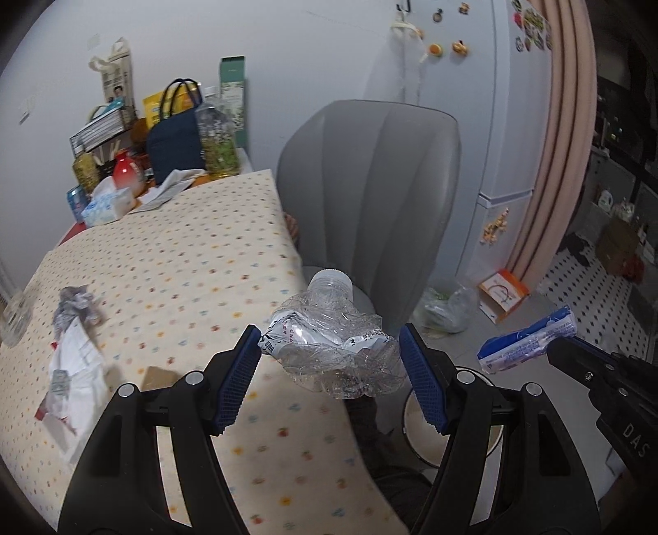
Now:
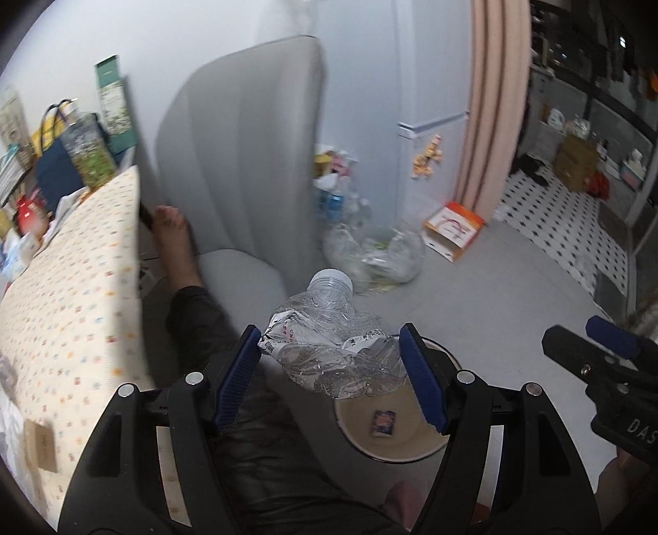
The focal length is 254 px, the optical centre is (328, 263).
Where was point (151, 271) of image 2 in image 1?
hidden
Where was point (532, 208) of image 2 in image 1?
[571, 285]
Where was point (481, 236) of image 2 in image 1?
[523, 304]
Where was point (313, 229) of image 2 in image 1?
[431, 267]
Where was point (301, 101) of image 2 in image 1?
[448, 172]
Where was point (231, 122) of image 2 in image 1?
[364, 162]
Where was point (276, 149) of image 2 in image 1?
[419, 200]
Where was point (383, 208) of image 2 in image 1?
[447, 264]
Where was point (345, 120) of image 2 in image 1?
hidden
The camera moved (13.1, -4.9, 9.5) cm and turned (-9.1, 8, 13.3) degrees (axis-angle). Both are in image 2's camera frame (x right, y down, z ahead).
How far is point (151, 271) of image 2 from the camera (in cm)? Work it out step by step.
Match in image 1: hidden, so can't triangulate
Depth ≈ 87.1 cm
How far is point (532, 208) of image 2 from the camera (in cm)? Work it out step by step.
Match in image 1: (571, 285)
Lens distortion: too large to triangulate
Depth ≈ 124.0 cm
